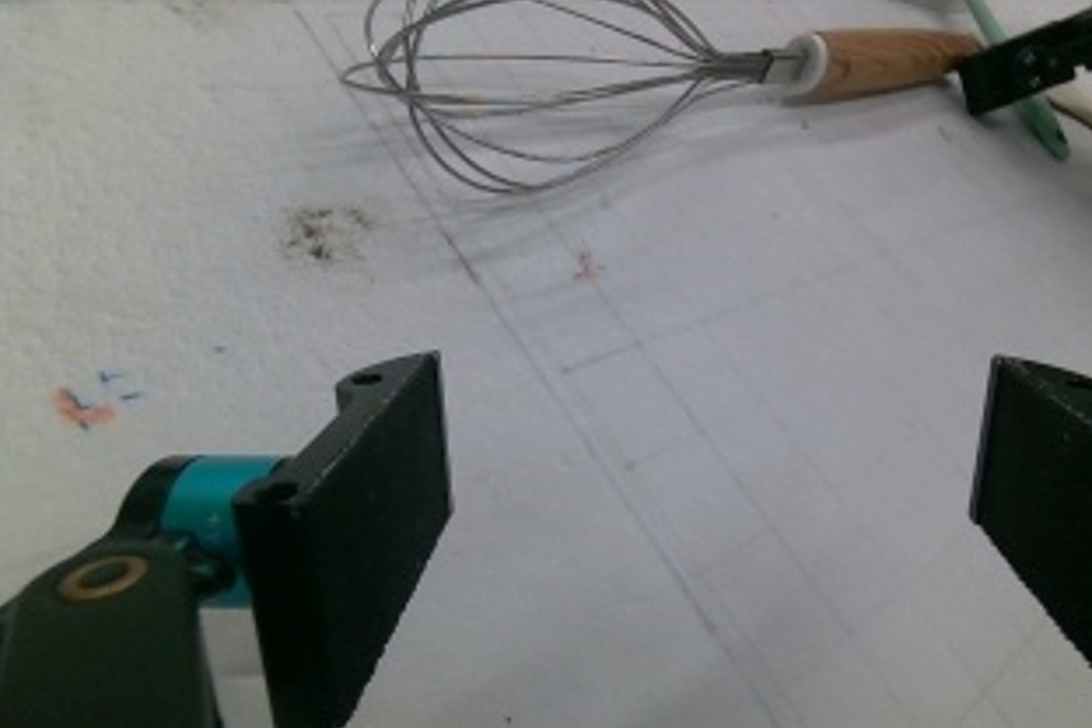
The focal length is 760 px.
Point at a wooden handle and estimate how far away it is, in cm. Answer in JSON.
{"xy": [866, 61], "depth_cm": 27.1}
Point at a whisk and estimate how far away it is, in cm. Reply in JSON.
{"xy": [530, 85], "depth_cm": 21.1}
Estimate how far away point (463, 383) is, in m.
0.14
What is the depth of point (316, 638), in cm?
6.2
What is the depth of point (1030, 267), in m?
0.26
